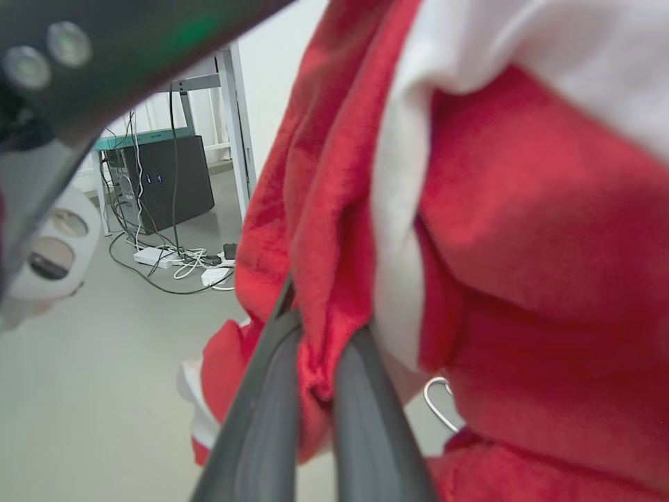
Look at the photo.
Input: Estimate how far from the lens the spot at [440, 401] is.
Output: About 74 centimeters from the camera.
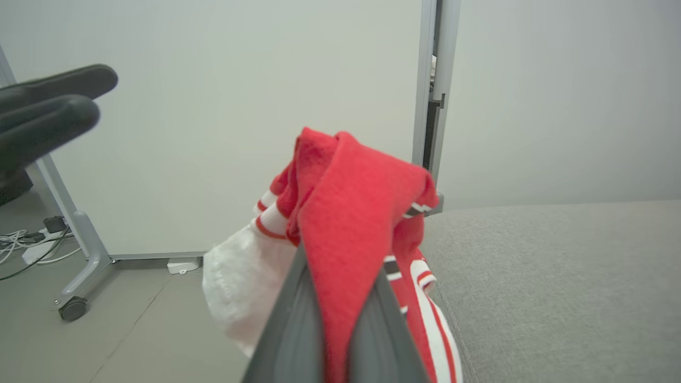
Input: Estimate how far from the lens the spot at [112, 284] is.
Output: About 80 centimeters from the camera.
